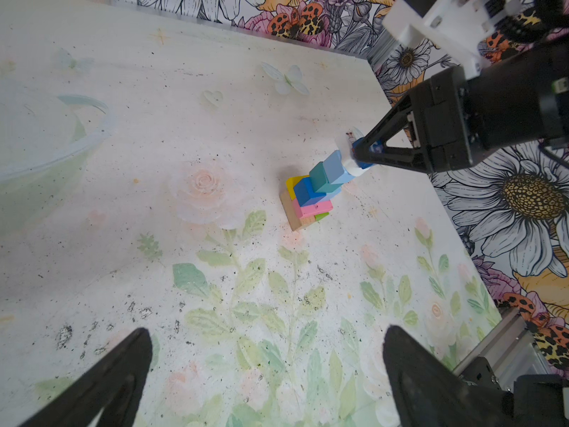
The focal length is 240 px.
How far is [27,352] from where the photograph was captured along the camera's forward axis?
205 mm

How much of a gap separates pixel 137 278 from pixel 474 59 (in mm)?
356

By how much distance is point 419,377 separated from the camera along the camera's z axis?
0.081 metres

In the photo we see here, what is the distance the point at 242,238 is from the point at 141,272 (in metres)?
0.129

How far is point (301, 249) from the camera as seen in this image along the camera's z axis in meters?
0.379

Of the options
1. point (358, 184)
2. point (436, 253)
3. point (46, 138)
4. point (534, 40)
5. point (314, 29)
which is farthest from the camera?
point (314, 29)

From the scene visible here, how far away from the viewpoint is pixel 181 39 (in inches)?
16.34

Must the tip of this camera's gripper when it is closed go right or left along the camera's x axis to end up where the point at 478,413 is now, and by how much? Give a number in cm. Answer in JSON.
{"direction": "right", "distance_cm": 5.3}

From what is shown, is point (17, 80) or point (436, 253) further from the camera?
point (436, 253)

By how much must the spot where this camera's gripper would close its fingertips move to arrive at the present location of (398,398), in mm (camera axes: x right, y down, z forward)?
(48, 14, -4)

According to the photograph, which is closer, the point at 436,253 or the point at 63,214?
the point at 63,214

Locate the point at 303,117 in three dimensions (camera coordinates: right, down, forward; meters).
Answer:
(0.038, -0.186, 0.494)

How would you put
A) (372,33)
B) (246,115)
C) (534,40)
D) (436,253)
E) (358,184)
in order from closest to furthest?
(534,40), (246,115), (358,184), (436,253), (372,33)

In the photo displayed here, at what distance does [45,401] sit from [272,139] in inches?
16.08

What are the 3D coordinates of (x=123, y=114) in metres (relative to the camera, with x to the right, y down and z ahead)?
(-0.226, -0.131, 0.319)

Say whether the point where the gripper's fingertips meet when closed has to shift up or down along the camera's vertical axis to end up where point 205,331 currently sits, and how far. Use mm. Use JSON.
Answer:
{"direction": "down", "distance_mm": 80}

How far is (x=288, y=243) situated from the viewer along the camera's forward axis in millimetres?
372

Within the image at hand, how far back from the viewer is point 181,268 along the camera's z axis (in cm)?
28.9

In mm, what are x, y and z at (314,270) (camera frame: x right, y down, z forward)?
(45, 82, 378)

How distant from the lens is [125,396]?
0.079 m

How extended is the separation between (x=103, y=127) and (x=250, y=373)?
13.63 inches

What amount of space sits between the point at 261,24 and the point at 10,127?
505 millimetres

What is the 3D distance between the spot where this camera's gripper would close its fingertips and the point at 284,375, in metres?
0.252

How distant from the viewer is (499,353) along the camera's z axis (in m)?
0.510

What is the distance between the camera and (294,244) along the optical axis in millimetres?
377

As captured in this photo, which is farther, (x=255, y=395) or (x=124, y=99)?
(x=124, y=99)

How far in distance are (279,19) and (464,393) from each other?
0.676 meters
